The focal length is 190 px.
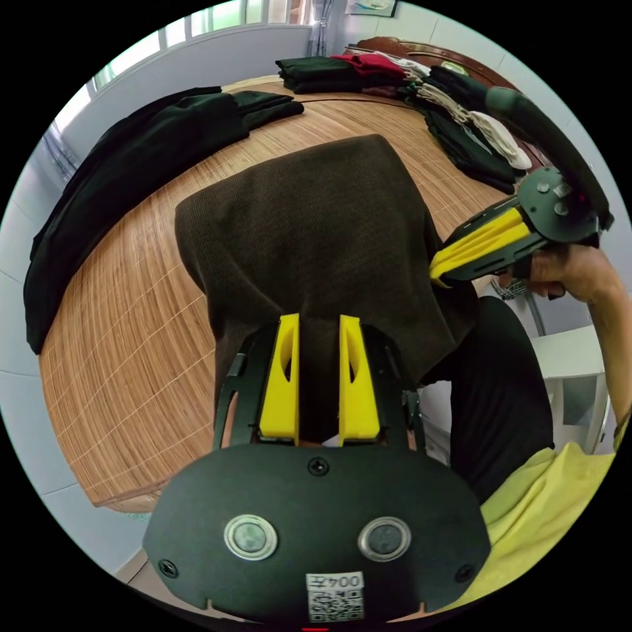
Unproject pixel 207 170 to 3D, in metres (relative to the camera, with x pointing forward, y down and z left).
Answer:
(0.264, -0.312, 0.228)

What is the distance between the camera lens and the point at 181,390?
0.622 ft

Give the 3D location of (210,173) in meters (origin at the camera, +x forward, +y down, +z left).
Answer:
(0.263, -0.298, 0.214)

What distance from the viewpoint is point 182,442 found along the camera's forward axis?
0.569 feet

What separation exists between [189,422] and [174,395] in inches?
1.55

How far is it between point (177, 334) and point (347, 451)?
0.249 meters

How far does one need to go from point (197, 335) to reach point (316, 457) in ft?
0.726

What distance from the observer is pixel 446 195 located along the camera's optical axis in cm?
30.1

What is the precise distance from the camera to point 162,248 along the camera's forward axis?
0.741 feet

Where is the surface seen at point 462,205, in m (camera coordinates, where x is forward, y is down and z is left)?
(0.300, -0.270, -0.335)

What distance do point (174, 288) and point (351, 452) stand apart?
0.285 metres

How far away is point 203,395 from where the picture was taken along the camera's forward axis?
0.629ft

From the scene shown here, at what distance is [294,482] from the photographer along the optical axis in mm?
42

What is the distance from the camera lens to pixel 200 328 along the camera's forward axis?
0.685 ft

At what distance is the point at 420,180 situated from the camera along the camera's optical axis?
0.988ft

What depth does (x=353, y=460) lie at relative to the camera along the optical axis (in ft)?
0.155

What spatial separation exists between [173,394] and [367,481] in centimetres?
25.2
